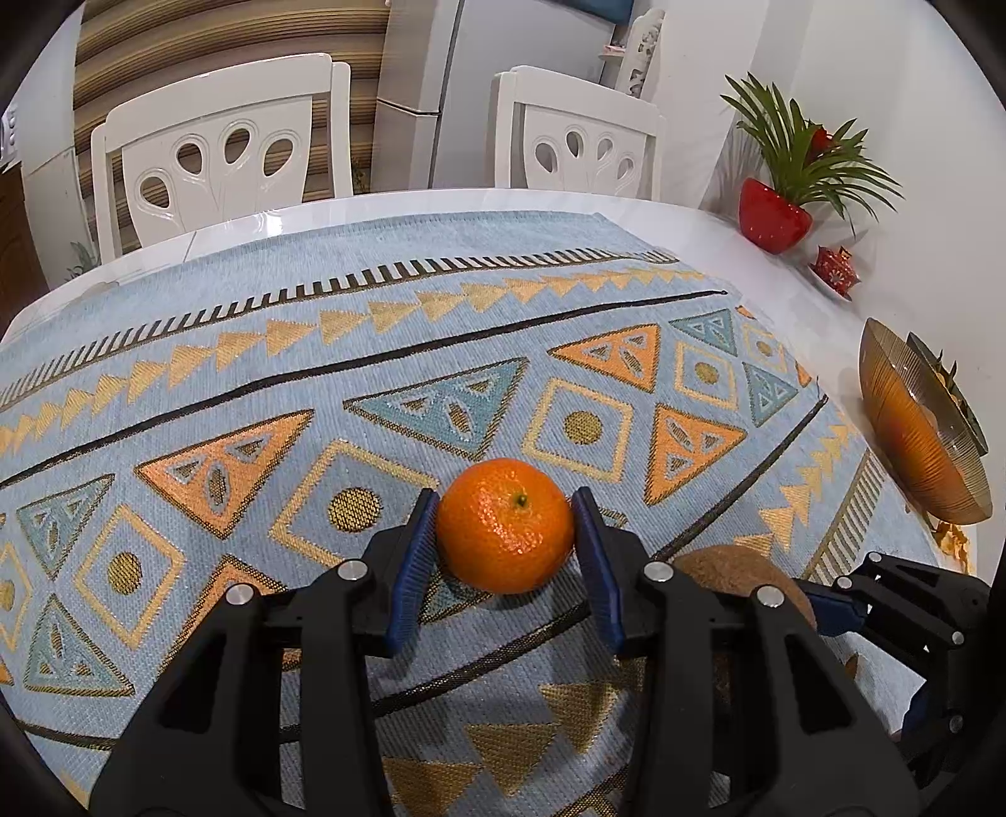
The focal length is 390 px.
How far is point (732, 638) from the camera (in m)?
0.060
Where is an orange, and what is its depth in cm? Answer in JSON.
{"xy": [504, 520], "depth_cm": 10.1}
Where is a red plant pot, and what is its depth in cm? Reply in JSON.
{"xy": [773, 222], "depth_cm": 51.3}
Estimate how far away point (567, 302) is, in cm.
22.2
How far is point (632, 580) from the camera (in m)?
0.076
